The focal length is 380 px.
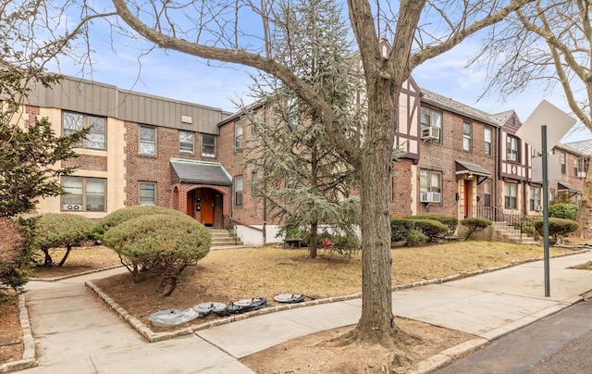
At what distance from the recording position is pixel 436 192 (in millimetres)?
19062

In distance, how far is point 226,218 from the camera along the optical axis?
20594 millimetres

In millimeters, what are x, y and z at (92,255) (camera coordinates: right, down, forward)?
(-7314, 2449, 13867)

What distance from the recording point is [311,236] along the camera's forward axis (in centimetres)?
1062

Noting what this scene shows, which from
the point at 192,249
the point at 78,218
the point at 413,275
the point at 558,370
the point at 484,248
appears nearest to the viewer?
the point at 558,370

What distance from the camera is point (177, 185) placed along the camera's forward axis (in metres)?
19.1

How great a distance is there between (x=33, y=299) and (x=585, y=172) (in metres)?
39.7

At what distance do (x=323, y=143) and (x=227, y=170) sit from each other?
12.1 metres

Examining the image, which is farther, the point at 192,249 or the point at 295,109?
the point at 295,109

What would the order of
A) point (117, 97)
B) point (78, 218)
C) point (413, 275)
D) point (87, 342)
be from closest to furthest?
point (87, 342) → point (413, 275) → point (78, 218) → point (117, 97)

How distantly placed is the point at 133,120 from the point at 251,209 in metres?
7.33

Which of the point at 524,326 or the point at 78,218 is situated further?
the point at 78,218

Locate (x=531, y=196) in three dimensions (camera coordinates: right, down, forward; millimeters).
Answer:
(15671, 647, 25625)

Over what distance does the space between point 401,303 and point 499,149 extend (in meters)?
19.3

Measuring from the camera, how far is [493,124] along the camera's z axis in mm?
22422

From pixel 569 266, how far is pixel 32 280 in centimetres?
1463

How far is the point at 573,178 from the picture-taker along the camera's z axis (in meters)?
32.2

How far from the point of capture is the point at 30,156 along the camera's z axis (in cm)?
724

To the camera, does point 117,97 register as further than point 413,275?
Yes

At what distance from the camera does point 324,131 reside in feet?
31.7

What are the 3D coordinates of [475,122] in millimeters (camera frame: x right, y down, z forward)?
(10078, -3601, 21562)

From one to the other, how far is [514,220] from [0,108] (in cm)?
2173

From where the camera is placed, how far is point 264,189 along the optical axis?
35.8ft
